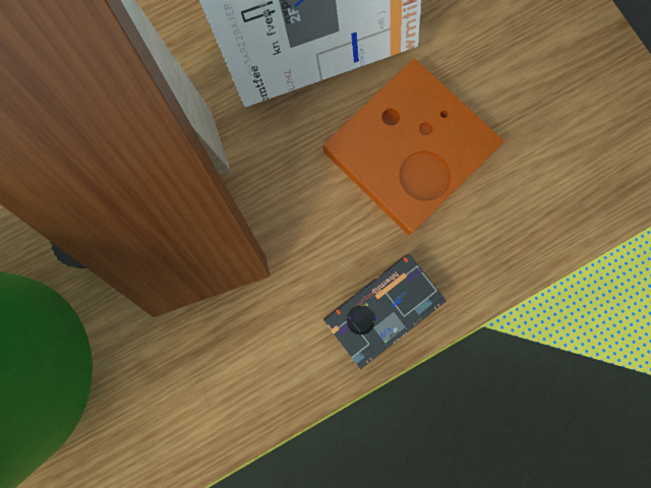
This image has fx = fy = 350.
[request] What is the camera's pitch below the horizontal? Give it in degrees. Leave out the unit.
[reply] 84
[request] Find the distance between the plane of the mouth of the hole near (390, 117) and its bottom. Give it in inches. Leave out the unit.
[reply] 0.4
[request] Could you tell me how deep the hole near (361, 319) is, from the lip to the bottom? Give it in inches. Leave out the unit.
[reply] 0.7
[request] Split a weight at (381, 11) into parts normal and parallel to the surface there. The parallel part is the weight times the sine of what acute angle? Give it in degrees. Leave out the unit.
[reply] 64
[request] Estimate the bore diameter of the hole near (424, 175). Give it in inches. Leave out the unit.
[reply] 1.7
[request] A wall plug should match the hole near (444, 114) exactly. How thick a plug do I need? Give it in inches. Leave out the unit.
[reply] 0.3
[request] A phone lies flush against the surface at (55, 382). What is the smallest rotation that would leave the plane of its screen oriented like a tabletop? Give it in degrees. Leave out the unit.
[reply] 82
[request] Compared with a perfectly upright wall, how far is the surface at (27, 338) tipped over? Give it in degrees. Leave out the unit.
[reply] 7
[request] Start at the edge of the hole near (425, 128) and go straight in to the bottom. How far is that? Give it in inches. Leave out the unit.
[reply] 0.2
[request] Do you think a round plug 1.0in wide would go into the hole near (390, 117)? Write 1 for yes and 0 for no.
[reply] 0
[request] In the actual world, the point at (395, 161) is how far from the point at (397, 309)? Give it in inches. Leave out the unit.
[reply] 4.9
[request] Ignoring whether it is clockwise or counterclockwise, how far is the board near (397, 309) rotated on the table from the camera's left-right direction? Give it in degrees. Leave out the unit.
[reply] 37
